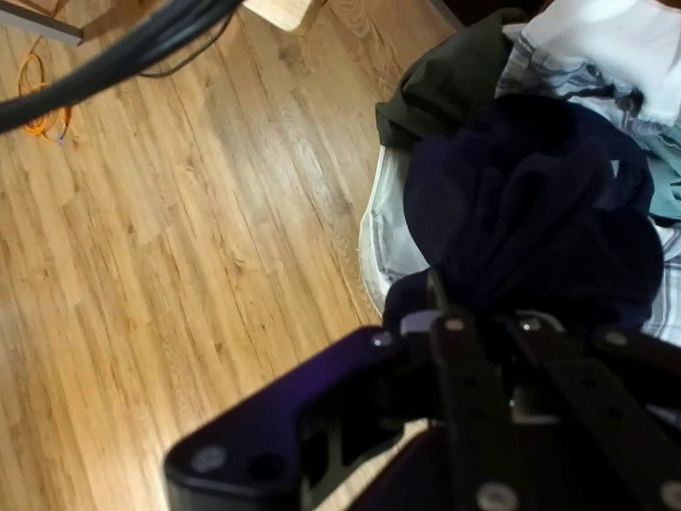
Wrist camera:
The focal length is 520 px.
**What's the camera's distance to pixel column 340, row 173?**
136 centimetres

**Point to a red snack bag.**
Can't see any red snack bag

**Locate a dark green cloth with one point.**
column 455, row 79

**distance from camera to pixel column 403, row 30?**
127 centimetres

